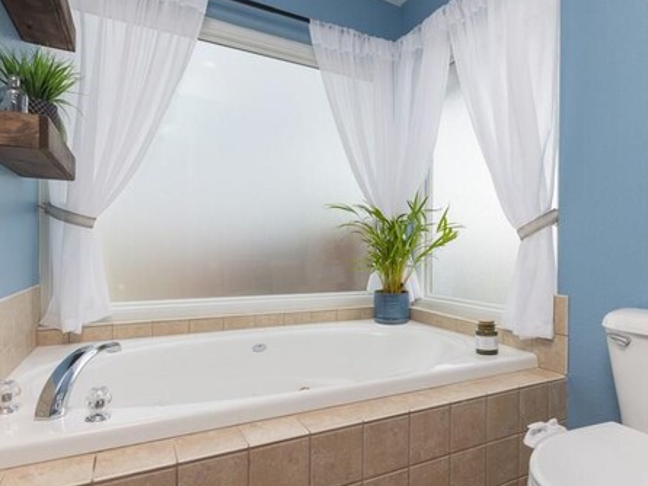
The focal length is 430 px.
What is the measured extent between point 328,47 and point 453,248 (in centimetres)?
140

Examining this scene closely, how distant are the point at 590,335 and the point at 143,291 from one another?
2.11m

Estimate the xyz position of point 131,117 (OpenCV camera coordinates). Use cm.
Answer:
(-87, -57, 208)

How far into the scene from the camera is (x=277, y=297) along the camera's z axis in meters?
2.55

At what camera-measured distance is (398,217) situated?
8.40ft

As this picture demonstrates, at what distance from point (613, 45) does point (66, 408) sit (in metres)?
2.19

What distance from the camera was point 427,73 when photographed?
244 cm

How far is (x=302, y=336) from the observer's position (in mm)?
2319

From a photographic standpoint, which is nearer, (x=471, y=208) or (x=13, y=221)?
(x=13, y=221)

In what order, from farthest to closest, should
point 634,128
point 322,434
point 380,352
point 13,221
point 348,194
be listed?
point 348,194
point 380,352
point 13,221
point 634,128
point 322,434

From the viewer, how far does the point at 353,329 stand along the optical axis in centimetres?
240

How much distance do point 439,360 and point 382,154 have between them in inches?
51.0

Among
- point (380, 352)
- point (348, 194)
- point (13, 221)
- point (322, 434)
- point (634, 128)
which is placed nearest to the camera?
point (322, 434)

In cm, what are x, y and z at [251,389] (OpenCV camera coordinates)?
(-36, 75, 220)

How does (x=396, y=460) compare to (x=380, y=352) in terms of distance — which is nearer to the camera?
(x=396, y=460)

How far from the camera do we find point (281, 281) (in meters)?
2.58

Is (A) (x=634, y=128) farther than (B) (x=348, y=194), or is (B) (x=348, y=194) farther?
(B) (x=348, y=194)

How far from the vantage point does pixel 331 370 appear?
2.34 m

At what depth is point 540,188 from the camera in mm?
1745

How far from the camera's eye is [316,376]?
231 centimetres

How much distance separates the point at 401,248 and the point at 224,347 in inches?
43.5

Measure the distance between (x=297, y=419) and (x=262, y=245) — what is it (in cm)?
137

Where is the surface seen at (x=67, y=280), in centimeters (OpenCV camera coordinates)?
(-108, 16, 195)
